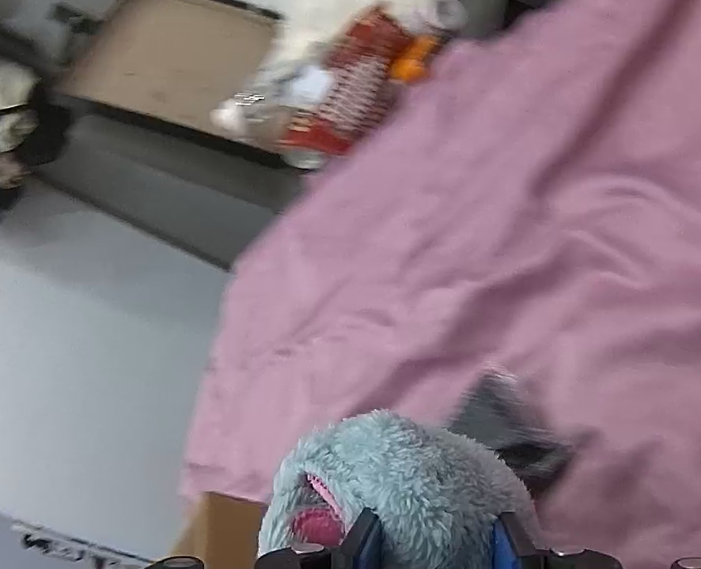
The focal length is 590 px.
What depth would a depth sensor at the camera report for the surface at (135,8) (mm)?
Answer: Its depth is about 968 mm.
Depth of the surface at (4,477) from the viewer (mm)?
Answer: It's roughly 1326 mm from the lens.
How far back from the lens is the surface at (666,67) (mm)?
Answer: Depth: 292 mm.
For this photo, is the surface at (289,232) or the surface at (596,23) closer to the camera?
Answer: The surface at (596,23), it seems.
